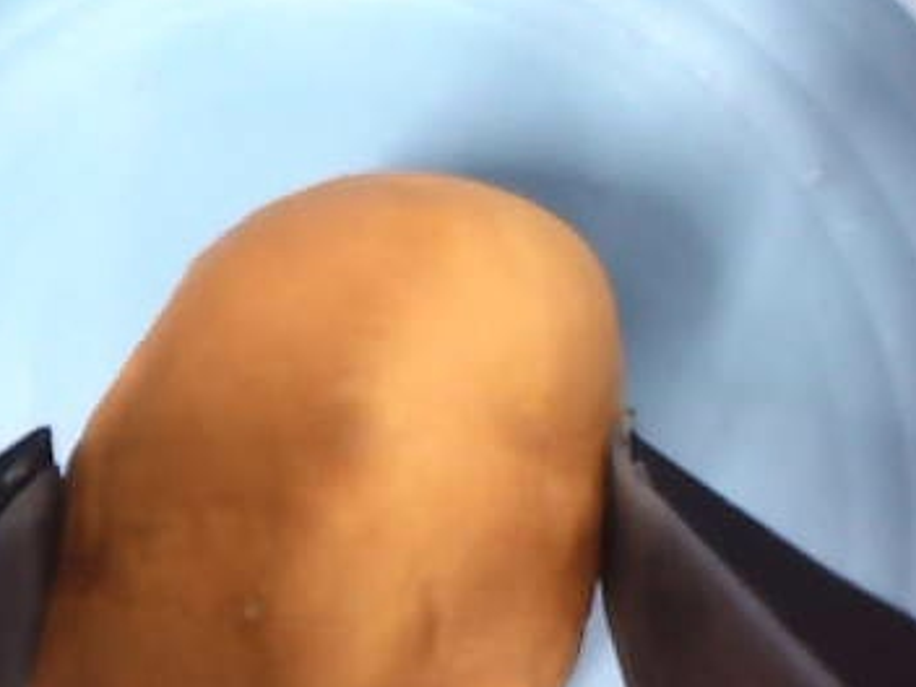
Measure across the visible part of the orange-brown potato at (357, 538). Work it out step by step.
Actual size ≈ 5.4 cm
Opposite edges: (71, 482), (592, 584)
Apparent size = √((592 - 71)² + (584 - 482)²) = 531 px
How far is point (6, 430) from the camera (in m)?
0.177
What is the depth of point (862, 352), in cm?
15.7
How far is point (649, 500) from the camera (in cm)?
11.2
